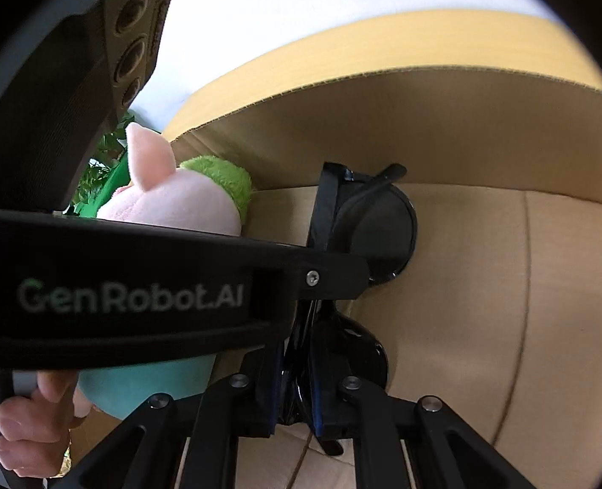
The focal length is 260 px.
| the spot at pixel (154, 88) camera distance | 689 millimeters |
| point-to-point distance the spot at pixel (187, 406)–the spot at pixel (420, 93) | 173 millimeters |
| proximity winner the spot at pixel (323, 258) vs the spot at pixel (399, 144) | the spot at pixel (323, 258) |
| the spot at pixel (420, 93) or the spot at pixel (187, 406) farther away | the spot at pixel (420, 93) |
